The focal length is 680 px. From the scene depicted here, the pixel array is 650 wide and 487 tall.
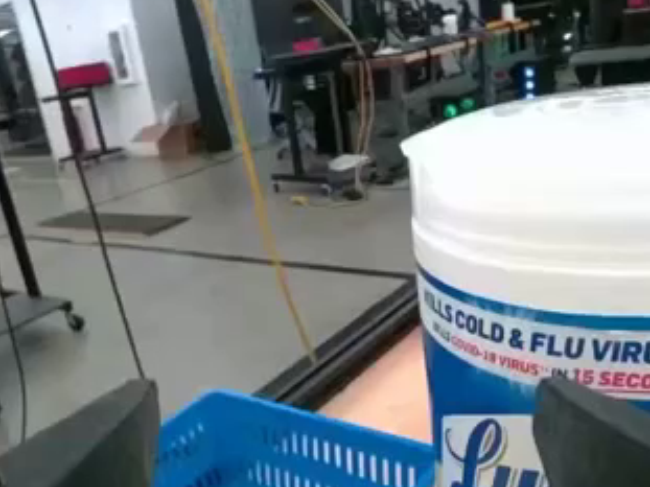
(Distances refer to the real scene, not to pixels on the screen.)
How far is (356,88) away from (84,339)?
104.28 inches

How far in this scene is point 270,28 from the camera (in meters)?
4.56

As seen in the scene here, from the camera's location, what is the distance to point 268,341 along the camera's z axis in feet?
7.87

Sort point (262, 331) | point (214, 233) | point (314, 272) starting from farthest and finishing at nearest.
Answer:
point (214, 233) → point (314, 272) → point (262, 331)

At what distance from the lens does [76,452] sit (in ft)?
0.25

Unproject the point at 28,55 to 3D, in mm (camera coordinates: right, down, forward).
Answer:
(-2324, -1466, 5211)

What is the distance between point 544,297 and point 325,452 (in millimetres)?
232

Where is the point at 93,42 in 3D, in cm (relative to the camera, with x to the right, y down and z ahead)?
(-191.7, -164.6, 553.6)

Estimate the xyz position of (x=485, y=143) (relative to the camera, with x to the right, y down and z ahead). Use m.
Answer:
(0.038, -0.024, 0.166)

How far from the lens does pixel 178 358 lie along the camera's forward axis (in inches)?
92.86

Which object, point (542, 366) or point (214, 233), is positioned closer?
point (542, 366)

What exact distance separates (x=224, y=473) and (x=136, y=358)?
1961 millimetres

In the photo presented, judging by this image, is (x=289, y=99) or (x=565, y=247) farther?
(x=289, y=99)

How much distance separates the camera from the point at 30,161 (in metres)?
5.77

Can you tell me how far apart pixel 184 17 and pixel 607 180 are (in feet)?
19.40

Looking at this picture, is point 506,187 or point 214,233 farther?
point 214,233

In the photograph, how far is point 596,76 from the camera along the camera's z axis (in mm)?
657

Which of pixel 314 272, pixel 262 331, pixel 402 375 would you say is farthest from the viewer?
pixel 314 272

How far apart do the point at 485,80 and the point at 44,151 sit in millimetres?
3649

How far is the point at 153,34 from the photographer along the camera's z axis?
554.5 cm

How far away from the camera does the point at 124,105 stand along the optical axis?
5628 millimetres

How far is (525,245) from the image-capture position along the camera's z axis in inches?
5.79

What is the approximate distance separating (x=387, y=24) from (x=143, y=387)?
4.72 metres
